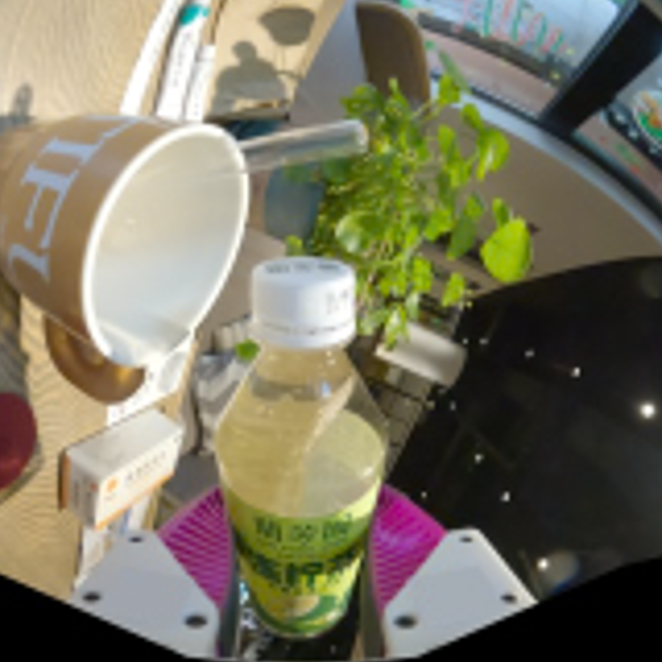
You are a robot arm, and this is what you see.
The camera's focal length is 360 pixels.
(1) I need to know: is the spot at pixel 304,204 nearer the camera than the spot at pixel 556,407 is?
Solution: yes
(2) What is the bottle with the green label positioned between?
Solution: The gripper's fingers
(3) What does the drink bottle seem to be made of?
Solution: The bottle seems to be made of clear plastic.
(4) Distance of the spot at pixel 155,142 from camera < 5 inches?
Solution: yes
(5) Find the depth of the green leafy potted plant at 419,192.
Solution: approx. 11.6 inches
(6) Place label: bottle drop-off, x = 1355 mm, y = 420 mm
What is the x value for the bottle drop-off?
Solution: 1355 mm
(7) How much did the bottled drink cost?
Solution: The photo can't show what the drink cost.
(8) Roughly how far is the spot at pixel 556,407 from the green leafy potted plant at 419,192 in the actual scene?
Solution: approx. 124.2 inches
